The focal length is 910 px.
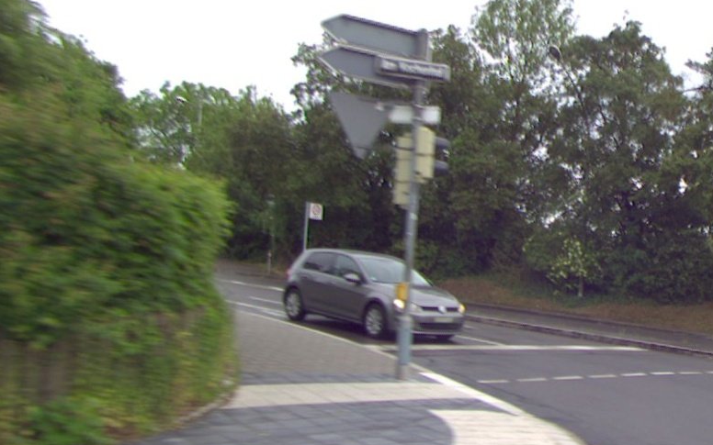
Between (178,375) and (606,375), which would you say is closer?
(178,375)

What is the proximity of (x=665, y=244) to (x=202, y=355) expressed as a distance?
25084 mm

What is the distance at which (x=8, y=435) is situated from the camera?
7.08m

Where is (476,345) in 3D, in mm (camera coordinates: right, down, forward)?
(2133, 2099, 16140)

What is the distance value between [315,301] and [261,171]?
21.1 m

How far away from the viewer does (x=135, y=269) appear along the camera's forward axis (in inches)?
335

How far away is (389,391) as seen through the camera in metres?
10.2

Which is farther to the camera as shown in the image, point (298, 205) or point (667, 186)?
point (298, 205)

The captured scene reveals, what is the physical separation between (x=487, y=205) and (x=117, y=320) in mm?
28374

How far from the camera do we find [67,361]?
755 cm

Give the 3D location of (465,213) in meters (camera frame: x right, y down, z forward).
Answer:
(4.23, -0.36, 35.42)

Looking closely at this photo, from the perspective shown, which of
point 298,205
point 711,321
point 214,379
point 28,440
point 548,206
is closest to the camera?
point 28,440

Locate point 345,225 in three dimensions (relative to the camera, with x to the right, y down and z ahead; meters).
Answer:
(-0.36, 0.13, 38.42)

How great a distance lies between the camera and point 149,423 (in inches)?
311

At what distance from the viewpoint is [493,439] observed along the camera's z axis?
25.7 feet

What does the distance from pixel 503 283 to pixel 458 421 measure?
2645 cm

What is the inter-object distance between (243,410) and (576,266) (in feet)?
82.3

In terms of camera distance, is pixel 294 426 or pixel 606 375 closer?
pixel 294 426

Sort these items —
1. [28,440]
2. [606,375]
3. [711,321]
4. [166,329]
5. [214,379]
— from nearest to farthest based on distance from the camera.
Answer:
[28,440]
[166,329]
[214,379]
[606,375]
[711,321]

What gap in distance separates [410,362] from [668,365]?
4.70 metres

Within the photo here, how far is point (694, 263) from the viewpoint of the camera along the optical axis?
30.1m

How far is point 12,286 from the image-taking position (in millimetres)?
7114

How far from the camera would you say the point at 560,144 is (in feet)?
116
